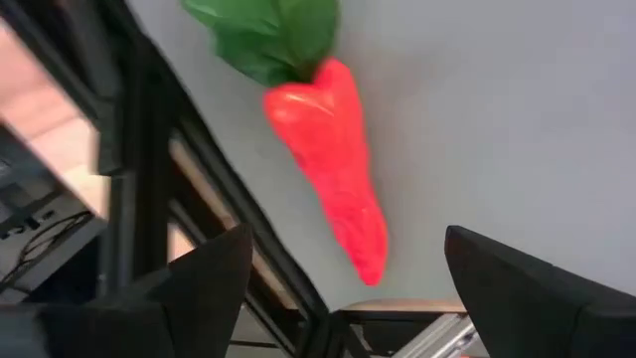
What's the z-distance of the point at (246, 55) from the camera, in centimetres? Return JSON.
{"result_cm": 13.5}
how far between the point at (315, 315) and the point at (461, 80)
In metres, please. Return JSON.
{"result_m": 0.203}
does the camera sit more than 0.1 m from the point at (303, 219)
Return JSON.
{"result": true}
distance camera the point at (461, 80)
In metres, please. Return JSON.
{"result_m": 0.144}
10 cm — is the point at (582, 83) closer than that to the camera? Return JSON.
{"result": false}
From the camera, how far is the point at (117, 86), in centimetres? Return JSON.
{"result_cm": 17.5}
